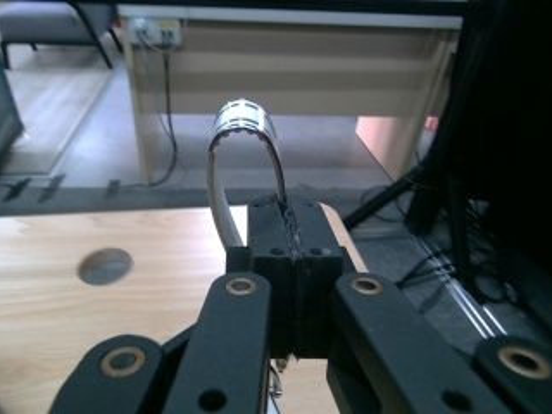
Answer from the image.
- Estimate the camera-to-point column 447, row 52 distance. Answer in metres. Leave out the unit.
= 1.50
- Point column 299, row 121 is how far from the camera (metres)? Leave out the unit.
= 2.35
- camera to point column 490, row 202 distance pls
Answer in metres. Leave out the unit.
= 1.35
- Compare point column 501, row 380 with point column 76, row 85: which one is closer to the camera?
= point column 501, row 380
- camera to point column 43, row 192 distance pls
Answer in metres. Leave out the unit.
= 1.53
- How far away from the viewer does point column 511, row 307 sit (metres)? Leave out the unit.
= 1.23
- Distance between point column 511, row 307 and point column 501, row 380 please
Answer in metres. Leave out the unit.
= 1.41
